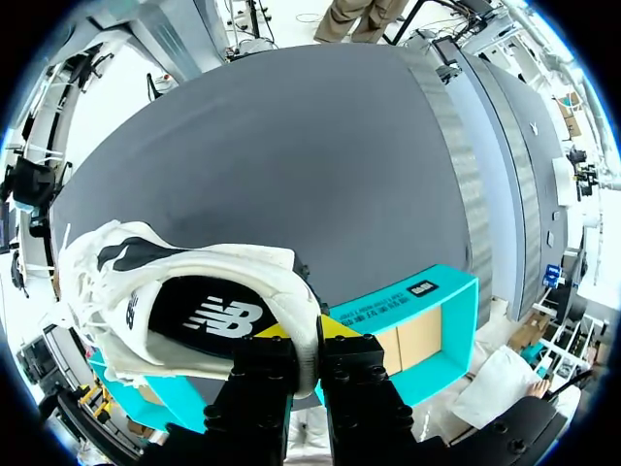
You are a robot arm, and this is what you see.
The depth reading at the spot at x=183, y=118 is 363 millimetres.
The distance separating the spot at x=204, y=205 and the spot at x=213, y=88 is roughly 295 millimetres.
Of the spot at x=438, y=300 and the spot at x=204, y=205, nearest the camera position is the spot at x=438, y=300.
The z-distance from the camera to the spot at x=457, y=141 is 416 millimetres.
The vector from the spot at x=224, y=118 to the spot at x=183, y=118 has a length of 115 millimetres.
